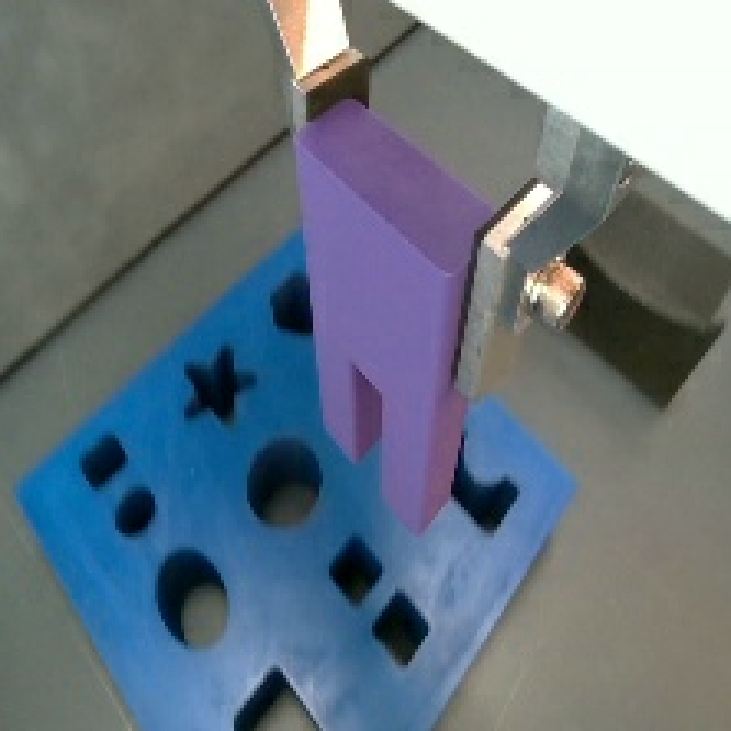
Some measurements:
Depth estimate for the spot at (419, 41), please. Round it. 0.57 metres
For my depth test, please say which of the spot at (307, 103) and the spot at (472, 156) is the farther object. the spot at (472, 156)
At what distance from the camera does the spot at (650, 620) appear? Round it. 0.31 metres
